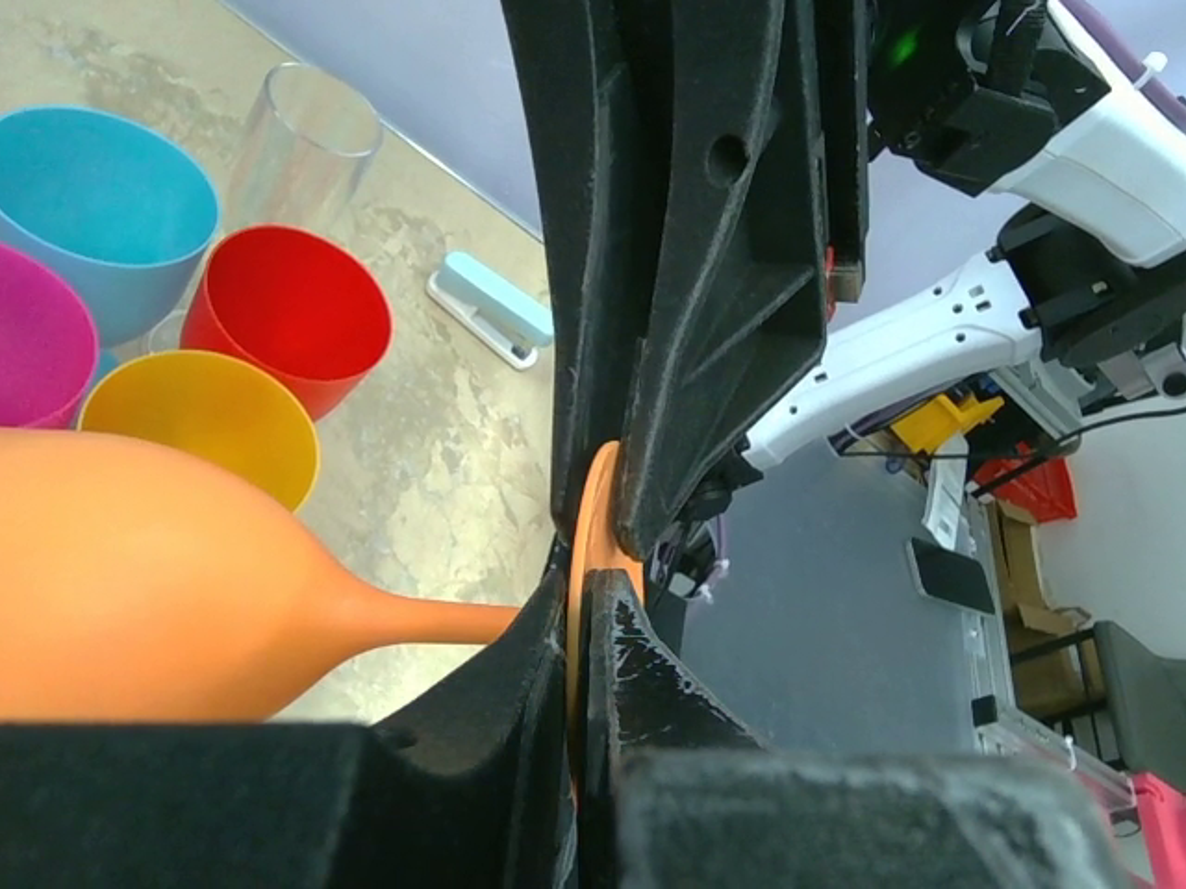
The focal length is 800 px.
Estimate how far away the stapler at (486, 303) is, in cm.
61.3
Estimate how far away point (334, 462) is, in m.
0.514
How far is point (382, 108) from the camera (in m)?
0.742
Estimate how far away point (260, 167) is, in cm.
35.9
